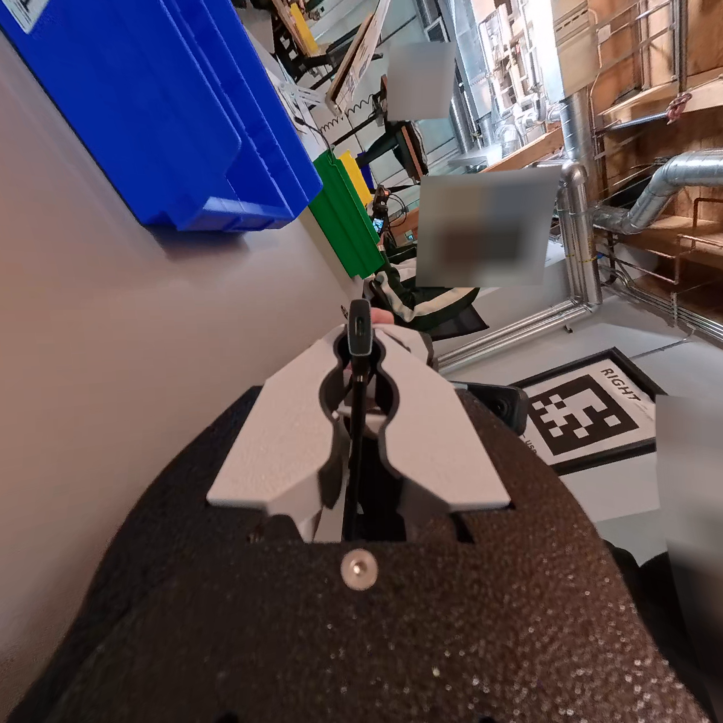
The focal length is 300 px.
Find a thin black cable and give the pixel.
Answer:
[357,450]

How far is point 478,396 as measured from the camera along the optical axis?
0.284 m

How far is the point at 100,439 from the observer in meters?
0.147

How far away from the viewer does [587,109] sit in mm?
2805

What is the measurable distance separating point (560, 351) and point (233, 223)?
4055 millimetres

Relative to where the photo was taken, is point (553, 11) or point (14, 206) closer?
point (14, 206)

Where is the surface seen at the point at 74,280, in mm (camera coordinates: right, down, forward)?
(-157, -44, 166)

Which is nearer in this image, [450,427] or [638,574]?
[450,427]

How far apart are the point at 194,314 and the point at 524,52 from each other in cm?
576.6

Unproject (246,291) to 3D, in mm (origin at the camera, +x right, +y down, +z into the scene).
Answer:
(-121, -73, 317)

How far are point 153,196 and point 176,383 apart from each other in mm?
132

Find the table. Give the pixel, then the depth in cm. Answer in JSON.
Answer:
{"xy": [117, 352], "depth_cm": 17.2}

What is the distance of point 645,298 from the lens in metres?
3.285

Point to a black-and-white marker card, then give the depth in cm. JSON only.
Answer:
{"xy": [586, 418], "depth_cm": 61.3}

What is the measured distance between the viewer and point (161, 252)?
232 millimetres

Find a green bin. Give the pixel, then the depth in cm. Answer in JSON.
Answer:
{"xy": [344, 227], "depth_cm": 74.1}

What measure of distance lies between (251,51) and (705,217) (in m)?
4.355

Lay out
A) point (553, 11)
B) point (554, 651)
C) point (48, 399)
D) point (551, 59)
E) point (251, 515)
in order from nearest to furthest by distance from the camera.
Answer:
point (554, 651)
point (251, 515)
point (48, 399)
point (553, 11)
point (551, 59)

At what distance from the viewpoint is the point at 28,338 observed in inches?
5.44

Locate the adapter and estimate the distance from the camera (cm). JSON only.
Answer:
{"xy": [359, 327], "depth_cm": 11.3}

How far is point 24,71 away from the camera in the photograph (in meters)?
0.190

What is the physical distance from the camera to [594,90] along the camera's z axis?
9.919 ft
